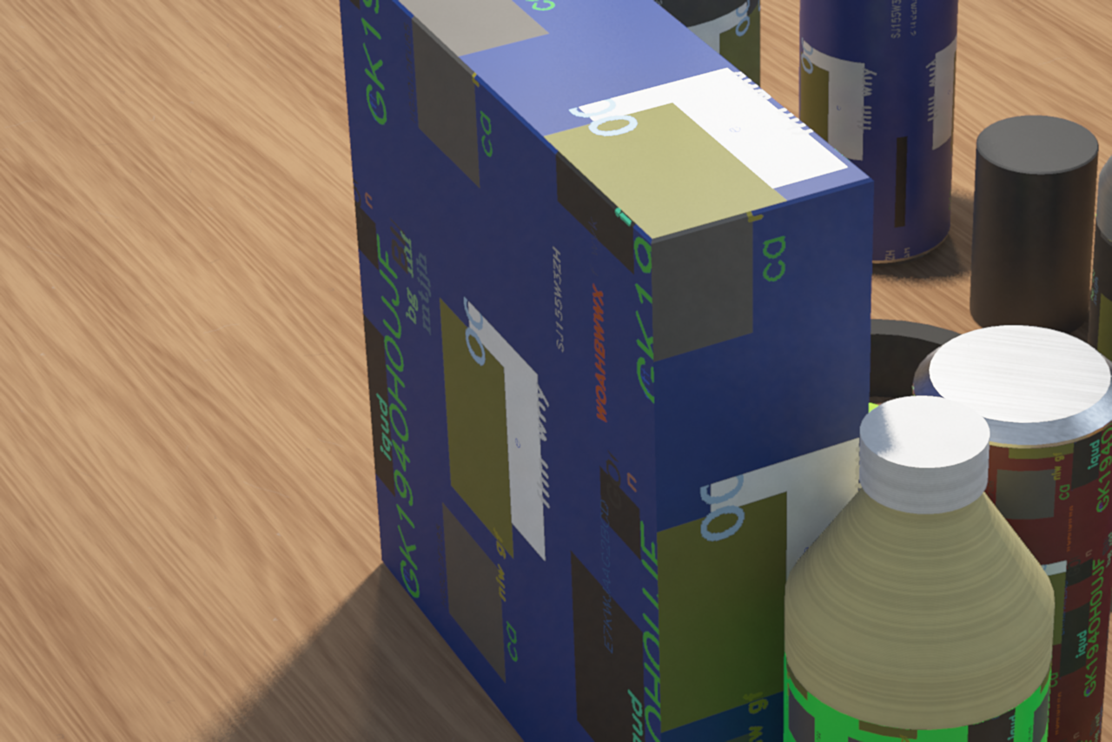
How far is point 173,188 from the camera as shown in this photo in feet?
3.900

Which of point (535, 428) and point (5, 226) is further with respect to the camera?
point (5, 226)

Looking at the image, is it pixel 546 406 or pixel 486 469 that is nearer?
pixel 546 406

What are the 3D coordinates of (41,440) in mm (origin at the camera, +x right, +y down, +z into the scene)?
(-166, 23, 1051)

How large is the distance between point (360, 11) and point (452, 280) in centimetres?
7.7

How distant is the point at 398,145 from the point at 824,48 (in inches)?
9.93

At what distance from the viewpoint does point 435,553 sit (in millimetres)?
939

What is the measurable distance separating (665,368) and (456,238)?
0.370 feet

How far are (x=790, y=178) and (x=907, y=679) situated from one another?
0.120m

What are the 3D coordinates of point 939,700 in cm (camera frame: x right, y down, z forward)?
(9.0, 7.7, 76.2)

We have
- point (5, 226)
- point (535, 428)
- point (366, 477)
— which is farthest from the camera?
point (5, 226)

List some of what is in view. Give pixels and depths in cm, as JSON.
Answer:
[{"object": "cylinder", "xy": [1033, 223], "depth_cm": 105.8}]

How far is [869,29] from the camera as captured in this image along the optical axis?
3.519ft

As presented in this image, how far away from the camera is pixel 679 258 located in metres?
0.745

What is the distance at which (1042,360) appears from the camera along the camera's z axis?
0.823 m

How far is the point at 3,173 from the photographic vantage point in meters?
1.203

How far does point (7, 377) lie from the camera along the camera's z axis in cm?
108.4

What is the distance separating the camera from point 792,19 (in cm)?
128.8
